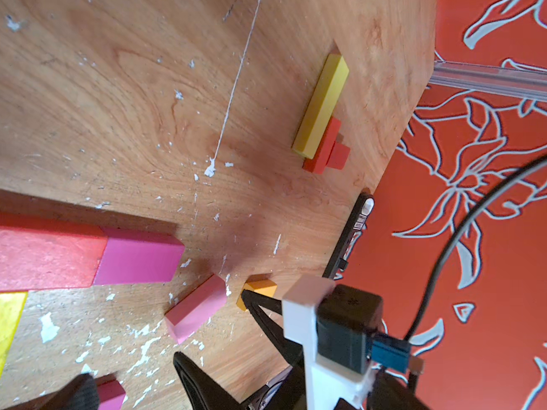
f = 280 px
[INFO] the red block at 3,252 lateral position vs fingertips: 10 centimetres left
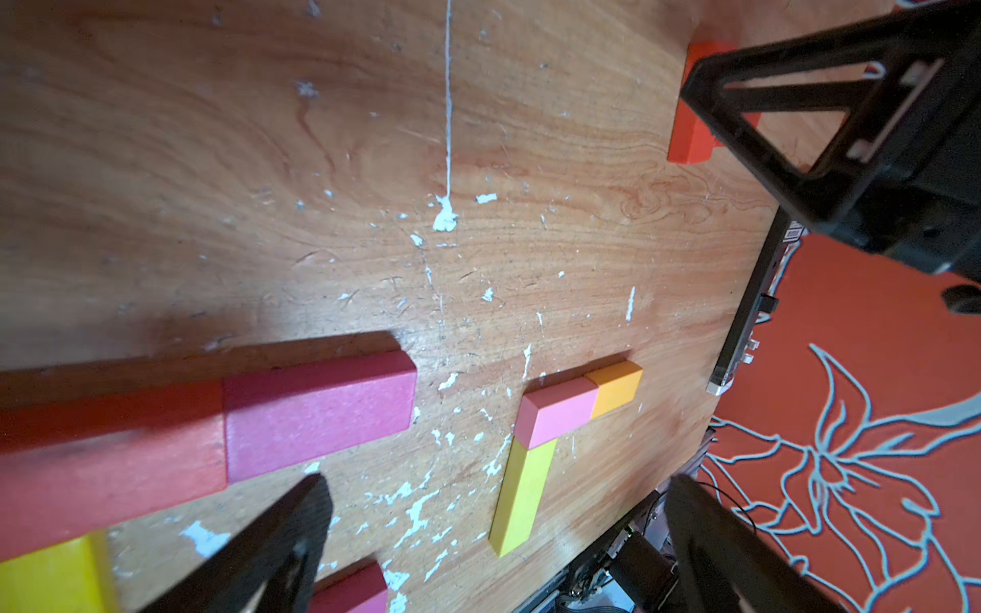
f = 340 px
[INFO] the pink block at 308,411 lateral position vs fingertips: 6 centimetres left
